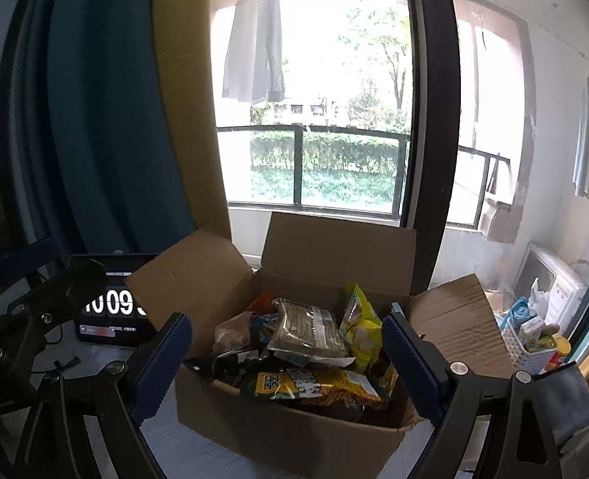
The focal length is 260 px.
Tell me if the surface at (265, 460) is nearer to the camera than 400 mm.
yes
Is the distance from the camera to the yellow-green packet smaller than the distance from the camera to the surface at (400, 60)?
yes
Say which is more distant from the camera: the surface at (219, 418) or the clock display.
the clock display
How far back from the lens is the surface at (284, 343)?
285 mm
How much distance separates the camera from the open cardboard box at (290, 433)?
206 mm
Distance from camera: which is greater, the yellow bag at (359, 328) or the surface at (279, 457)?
the yellow bag at (359, 328)
